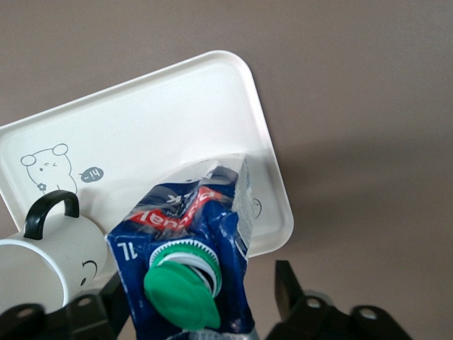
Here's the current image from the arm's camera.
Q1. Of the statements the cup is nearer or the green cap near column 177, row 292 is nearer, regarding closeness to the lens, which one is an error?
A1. the cup is nearer

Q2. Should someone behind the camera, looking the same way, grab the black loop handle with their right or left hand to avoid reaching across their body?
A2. left

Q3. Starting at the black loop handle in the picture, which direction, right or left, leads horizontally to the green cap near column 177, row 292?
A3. right

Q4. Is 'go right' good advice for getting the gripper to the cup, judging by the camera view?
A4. no

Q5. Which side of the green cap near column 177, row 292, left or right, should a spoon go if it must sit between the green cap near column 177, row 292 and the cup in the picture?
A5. left

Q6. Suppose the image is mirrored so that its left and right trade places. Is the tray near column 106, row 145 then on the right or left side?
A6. right

